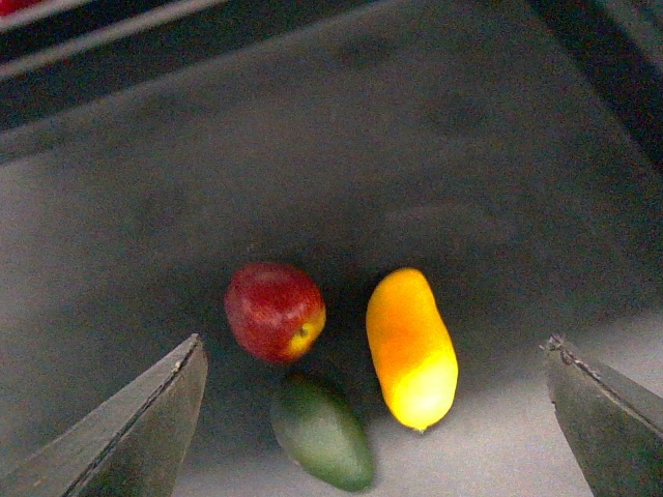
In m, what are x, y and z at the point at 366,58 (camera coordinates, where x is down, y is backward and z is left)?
(-0.202, -0.426, -0.036)

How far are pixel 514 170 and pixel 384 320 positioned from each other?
0.184 meters

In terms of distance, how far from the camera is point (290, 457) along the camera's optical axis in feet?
0.863

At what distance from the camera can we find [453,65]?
1.326ft

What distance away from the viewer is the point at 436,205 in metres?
0.352

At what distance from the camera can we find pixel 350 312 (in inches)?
12.69

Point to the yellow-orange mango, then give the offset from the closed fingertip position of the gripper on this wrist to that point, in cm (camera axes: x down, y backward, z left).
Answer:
(411,347), offset (3.8, -16.3, -4.3)

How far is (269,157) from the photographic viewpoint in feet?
1.323

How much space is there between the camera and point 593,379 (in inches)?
3.22

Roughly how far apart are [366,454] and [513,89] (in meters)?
0.340

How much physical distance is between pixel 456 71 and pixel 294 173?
0.614 ft

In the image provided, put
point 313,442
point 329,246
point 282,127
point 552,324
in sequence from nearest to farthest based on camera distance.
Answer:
point 313,442 → point 552,324 → point 329,246 → point 282,127

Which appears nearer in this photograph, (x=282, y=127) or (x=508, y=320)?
(x=508, y=320)

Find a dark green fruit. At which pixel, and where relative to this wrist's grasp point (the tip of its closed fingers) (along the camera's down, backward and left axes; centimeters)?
(322,431), offset (8.9, -15.7, 1.4)

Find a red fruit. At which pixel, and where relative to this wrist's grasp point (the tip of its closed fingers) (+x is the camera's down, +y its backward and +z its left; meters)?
(275,312), offset (0.017, -0.176, 0.046)

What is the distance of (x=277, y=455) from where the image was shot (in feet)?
0.961

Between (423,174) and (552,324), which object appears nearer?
(552,324)

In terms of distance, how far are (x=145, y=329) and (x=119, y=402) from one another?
1.029 feet

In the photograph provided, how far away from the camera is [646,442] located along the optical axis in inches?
2.77

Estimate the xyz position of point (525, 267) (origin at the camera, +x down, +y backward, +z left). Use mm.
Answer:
(11, -321, -151)
